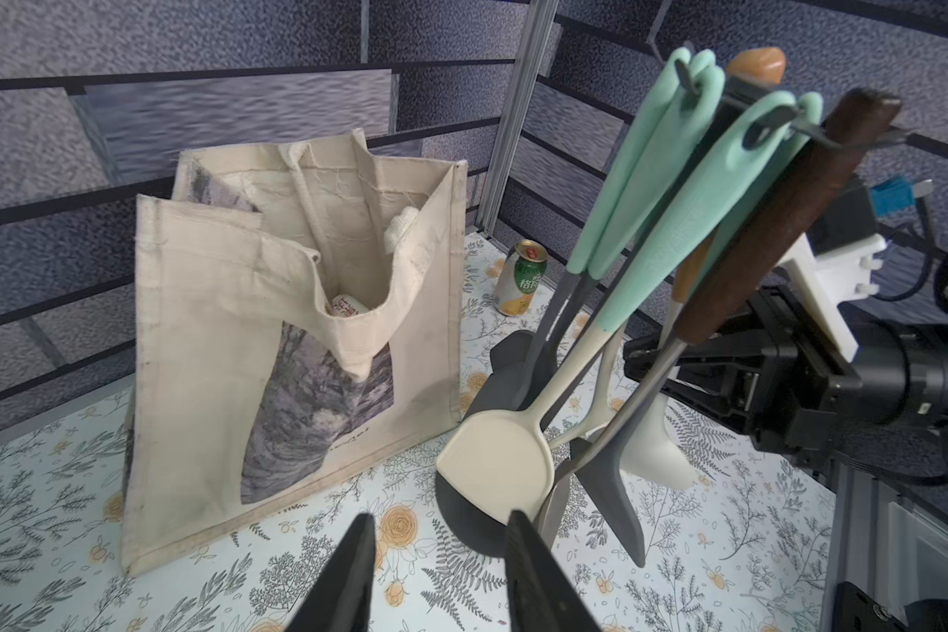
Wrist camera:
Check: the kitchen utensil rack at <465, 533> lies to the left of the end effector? No
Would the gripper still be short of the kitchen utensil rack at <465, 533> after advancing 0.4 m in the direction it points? No
